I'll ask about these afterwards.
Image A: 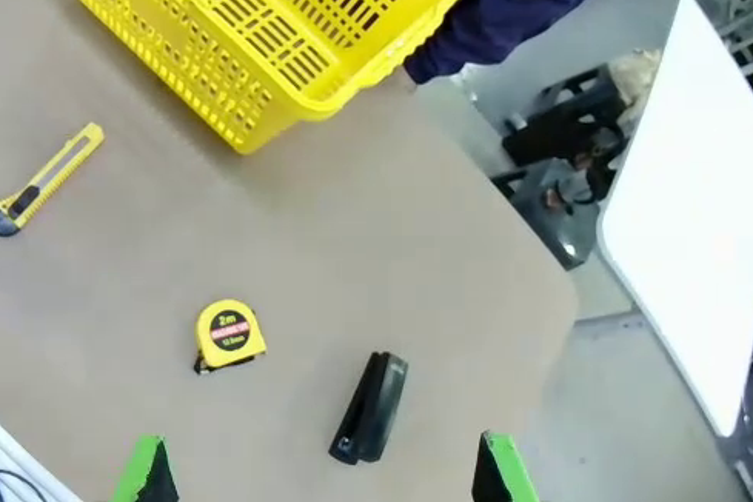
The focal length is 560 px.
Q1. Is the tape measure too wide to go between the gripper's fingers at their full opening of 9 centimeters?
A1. no

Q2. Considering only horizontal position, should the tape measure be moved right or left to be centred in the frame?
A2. right

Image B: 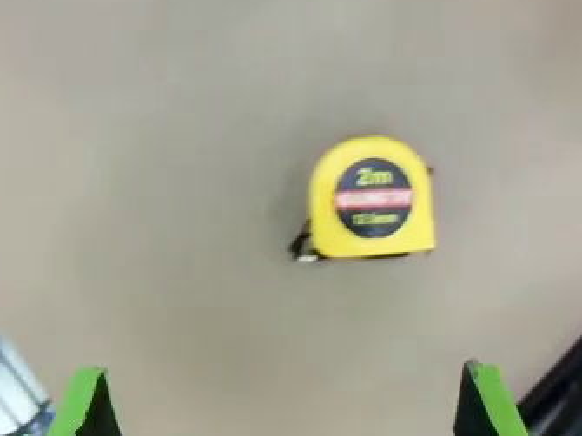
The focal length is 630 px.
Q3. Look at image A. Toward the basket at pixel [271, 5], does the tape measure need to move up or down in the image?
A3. up

